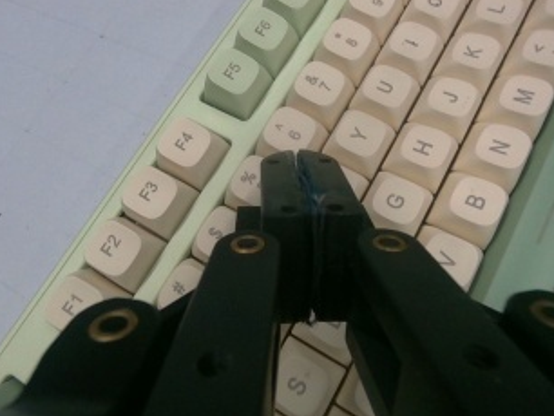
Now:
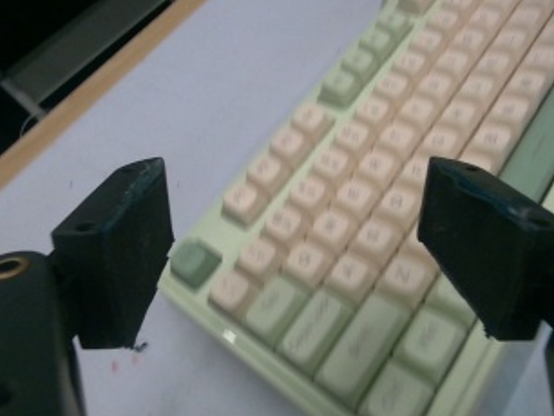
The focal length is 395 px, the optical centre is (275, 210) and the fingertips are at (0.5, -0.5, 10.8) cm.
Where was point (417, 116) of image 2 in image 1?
[359, 149]
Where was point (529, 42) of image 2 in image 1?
[522, 17]
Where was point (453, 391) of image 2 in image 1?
out of view
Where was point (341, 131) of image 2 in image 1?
[239, 174]
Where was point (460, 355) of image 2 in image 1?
out of view
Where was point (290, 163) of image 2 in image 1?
[159, 231]
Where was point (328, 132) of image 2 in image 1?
[218, 171]
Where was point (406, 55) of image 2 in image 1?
[342, 24]
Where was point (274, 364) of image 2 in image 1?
out of view
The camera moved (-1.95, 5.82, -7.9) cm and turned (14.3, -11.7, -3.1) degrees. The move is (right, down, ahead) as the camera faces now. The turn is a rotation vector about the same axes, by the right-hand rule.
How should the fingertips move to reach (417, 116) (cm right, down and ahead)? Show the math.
Same point in image 1: (359, 149)
Lens distortion: small
With the camera's turn undone = (359, 149) rotated by (-14.3, 11.7, 3.1) degrees = (449, 255)
Parallax in y = 255 - 116 = 139 px
Pixels from centre = 255 - 210 = 45 px
Depth = (focal length * move down - pixels from centre * move ahead) / parallax = (395 * 5.82 - 45 * (-7.9)) / 139 = (2298.9 - (-355.5)) / 139 = 2654.4 / 139 = 19.1 cm
Right of the camera = (x - centre x) * depth / focal length = (417 - 275) * 19.1 / 395 = 6.9 cm
Down from the camera = (y - centre y) * depth / focal length = (116 - 210) * 19.1 / 395 = -4.5 cm
Offset = (right, down, depth) - fingertips = (6.9, -4.5, 19.1) - (0.5, -0.5, 10.8) = (6.4, -4.0, 8.3) cm
Between the fingers? no
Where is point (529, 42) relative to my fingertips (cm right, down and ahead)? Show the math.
Same point in image 1: (522, 17)
Lens distortion: small
With the camera's turn undone = (522, 17) rotated by (-14.3, 11.7, 3.1) degrees = (631, 124)
Parallax in x = 631 - 529 = 102 px
Pixels from centre = 631 - 275 = 356 px
Depth = (focal length * move right - pixels from centre * move ahead) / parallax = (395 * (-1.95) - 356 * (-7.9)) / 102 = (-770.25 - (-2812.4)) / 102 = 2042.15 / 102 = 20.0 cm
Right of the camera ~ 13.0 cm
Down from the camera ~ -8.6 cm
Offset = (right, down, depth) - fingertips = (13.0, -8.6, 20.0) - (0.5, -0.5, 10.8) = (12.5, -8.1, 9.2) cm
Between the fingers? no
